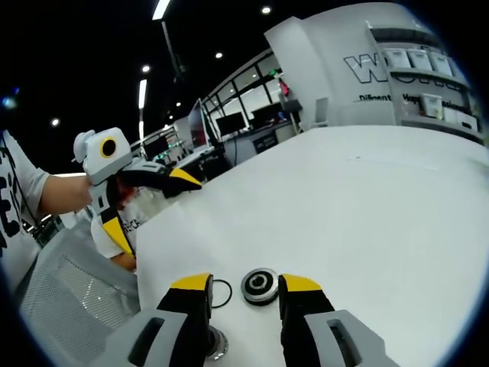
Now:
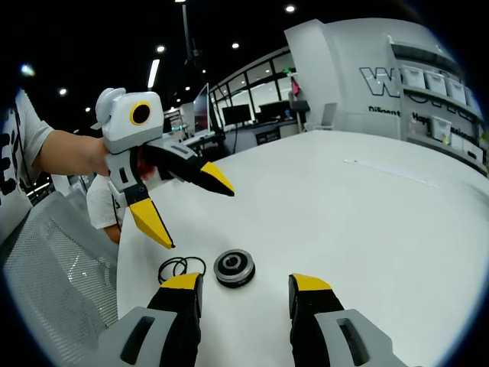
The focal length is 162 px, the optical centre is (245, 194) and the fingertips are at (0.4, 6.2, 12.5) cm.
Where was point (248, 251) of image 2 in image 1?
[271, 267]
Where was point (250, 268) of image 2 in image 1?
[276, 285]
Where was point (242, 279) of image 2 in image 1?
[270, 297]
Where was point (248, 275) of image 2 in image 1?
[275, 292]
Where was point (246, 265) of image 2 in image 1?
[272, 283]
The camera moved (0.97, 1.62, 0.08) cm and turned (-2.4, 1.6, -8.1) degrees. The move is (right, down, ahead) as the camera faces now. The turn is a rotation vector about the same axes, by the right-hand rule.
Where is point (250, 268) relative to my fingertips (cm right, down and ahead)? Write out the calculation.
In image 1: (276, 285)
Lens distortion: too large to triangulate
Estimated depth ≈ 14.5 cm
Right of the camera ≈ 0.4 cm
Down from the camera ≈ 7.1 cm
Offset = (right, down, depth) - fingertips = (0.4, 7.1, 14.5) - (0.4, 6.2, 12.5) = (0.0, 0.9, 2.0) cm
Between the fingers? no
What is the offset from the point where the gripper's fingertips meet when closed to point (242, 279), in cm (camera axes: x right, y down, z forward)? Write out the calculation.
In image 1: (270, 297)
Lens distortion: too large to triangulate
Estimated depth ≈ 13.8 cm
Right of the camera ≈ -0.4 cm
Down from the camera ≈ 8.0 cm
Offset = (right, down, depth) - fingertips = (-0.4, 8.0, 13.8) - (0.4, 6.2, 12.5) = (-0.8, 1.8, 1.3) cm
Between the fingers? maybe
